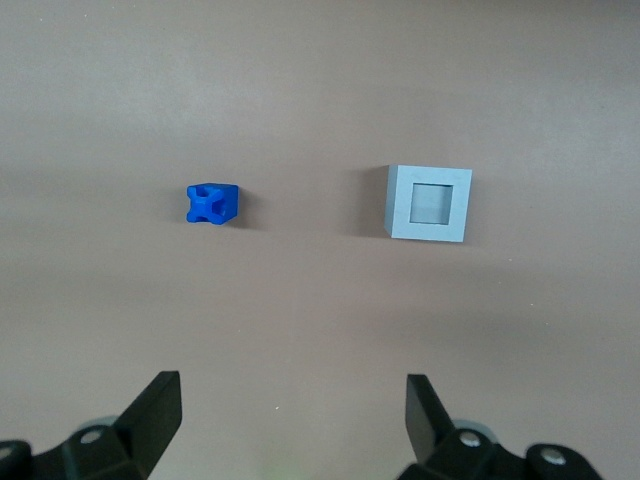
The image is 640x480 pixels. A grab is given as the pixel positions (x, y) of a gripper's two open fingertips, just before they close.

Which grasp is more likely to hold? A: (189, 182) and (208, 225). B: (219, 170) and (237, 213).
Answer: A

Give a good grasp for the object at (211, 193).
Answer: [[201, 227], [219, 181]]

